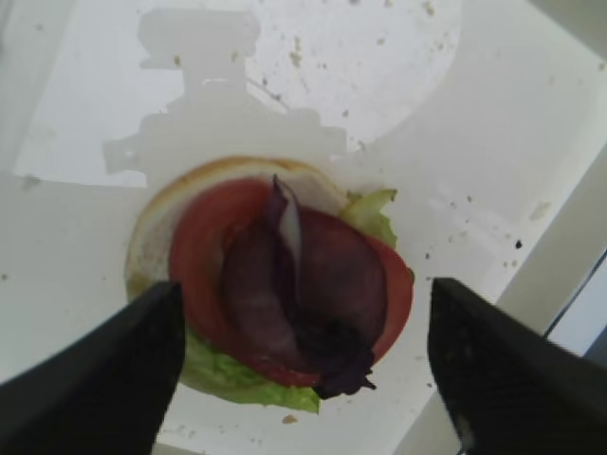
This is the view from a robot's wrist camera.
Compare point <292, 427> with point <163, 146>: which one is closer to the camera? point <163, 146>
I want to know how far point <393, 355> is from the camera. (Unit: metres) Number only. 0.217
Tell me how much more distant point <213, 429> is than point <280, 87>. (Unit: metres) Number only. 0.048
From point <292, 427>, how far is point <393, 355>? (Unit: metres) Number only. 0.059
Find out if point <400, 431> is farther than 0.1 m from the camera yes
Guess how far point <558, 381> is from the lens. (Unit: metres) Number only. 0.070
